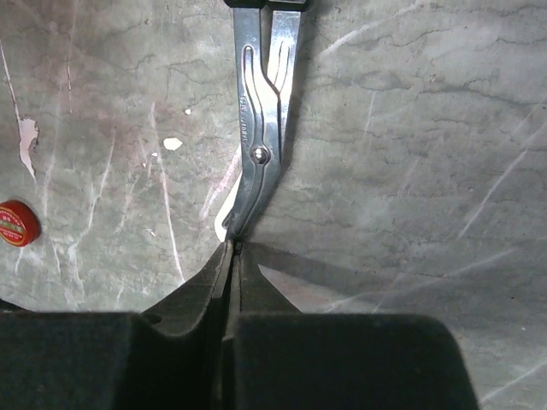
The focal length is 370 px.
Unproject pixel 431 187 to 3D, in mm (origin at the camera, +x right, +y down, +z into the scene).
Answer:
(48, -5, 117)

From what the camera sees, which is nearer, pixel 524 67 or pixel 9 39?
pixel 524 67

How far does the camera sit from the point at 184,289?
3.62 inches

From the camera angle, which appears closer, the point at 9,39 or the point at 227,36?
the point at 227,36

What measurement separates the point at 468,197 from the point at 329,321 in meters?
0.098

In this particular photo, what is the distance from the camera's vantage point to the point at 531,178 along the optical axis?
0.107 metres

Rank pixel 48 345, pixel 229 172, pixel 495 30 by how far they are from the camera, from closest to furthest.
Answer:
pixel 48 345 < pixel 495 30 < pixel 229 172

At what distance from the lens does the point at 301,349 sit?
3.1 centimetres

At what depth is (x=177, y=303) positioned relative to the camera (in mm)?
82

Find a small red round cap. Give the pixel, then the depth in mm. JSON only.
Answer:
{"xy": [15, 223], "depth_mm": 186}

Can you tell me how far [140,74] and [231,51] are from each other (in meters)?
0.039

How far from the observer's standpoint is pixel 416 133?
112mm

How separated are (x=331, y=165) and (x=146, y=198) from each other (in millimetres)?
82

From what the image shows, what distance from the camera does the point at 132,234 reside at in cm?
17.1

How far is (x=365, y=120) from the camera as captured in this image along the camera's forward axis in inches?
4.54

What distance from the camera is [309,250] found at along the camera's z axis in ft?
0.465

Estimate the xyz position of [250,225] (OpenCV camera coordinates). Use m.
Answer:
(-0.009, 0.008, 0.146)
